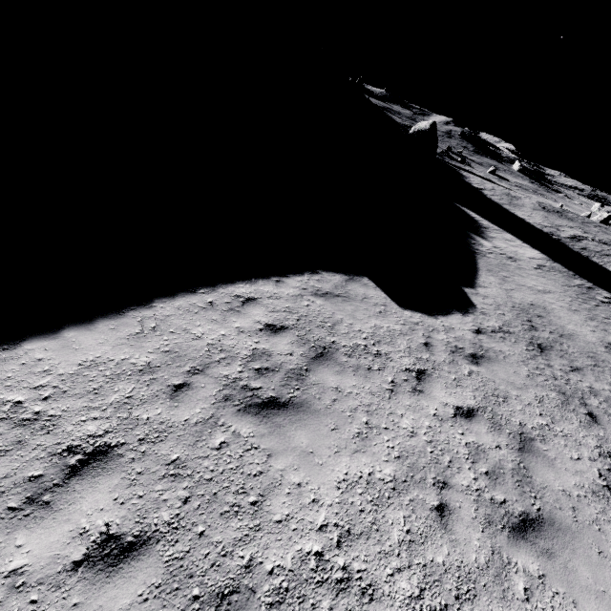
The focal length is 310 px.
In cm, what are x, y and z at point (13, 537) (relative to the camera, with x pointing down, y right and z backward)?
(218, -274, -287)

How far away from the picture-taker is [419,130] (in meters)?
40.1

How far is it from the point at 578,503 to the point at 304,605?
490 cm

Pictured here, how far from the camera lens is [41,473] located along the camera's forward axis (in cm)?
334

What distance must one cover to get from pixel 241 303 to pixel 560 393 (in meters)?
8.25

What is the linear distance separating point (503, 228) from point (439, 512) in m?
22.9

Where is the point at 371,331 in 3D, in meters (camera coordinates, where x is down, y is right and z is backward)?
(0.64, 1.62, -7.44)

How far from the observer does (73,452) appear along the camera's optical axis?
359cm

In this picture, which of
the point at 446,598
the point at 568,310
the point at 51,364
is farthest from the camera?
the point at 568,310

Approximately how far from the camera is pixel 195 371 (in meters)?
4.98

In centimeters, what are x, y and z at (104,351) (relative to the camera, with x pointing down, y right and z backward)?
(74, -320, -486)

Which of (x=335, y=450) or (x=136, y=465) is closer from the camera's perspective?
(x=136, y=465)

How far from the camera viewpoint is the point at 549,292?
14492mm

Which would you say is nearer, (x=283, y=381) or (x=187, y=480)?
(x=187, y=480)

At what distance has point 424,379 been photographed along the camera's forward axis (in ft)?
21.3

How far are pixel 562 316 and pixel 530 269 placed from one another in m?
5.12

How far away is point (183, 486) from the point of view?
3602 mm

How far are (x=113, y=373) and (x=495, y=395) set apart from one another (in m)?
7.51

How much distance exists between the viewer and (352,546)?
3564mm

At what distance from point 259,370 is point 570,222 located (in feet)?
111

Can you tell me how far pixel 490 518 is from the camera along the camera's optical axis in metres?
4.32

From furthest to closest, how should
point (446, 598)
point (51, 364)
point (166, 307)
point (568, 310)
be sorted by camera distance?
point (568, 310) → point (166, 307) → point (51, 364) → point (446, 598)

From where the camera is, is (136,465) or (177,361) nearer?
(136,465)
